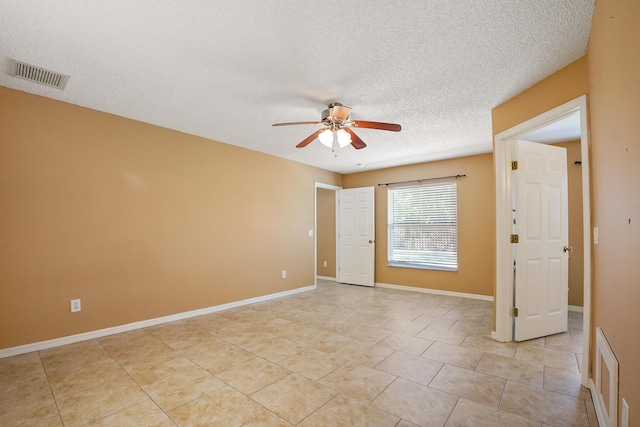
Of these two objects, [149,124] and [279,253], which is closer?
[149,124]

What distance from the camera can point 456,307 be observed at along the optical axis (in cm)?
432

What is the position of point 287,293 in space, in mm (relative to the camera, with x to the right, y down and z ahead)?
(-595, 1466, 5188)

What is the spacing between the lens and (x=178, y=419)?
69.4 inches

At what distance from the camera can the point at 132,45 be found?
2.05 meters

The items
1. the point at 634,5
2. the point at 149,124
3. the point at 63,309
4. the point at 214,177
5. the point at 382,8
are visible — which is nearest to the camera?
the point at 634,5

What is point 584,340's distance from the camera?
6.96ft

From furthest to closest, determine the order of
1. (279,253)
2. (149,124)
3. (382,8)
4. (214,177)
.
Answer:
1. (279,253)
2. (214,177)
3. (149,124)
4. (382,8)

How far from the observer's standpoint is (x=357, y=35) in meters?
1.94

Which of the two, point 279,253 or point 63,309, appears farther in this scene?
point 279,253

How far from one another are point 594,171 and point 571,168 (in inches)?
112

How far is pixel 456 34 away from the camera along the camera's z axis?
6.30 ft

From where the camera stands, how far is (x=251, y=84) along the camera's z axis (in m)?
2.59

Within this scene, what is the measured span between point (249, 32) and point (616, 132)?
215 centimetres

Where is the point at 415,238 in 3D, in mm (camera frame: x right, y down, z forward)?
(1900, 497, 5633)

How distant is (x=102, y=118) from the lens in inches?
127

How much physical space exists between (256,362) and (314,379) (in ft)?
1.99

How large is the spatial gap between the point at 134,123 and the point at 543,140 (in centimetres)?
564

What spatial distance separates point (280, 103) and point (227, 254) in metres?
2.45

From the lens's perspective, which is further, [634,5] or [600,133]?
[600,133]

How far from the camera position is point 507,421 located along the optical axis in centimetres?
173

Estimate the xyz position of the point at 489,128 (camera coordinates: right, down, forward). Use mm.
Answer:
(2196, -1101, 3668)

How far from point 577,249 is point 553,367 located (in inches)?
99.8
